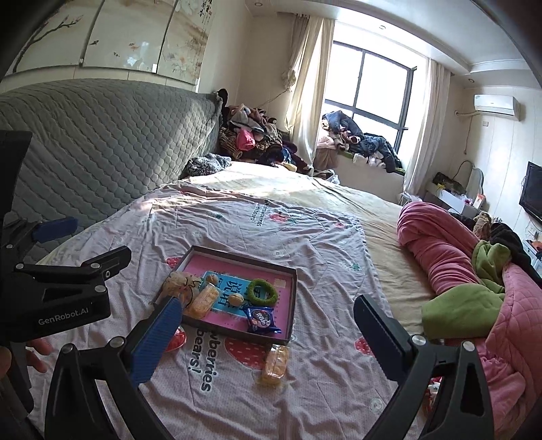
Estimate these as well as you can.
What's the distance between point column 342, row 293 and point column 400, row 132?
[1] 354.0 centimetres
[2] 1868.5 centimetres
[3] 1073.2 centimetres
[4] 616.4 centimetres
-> [1]
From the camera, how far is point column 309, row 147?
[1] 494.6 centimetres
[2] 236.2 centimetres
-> [2]
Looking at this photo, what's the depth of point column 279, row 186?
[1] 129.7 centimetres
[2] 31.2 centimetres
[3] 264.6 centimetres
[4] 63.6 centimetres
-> [1]
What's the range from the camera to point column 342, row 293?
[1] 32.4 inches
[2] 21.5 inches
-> [2]
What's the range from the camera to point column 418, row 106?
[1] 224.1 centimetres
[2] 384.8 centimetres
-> [1]
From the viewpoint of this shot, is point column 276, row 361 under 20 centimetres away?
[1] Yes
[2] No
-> [2]
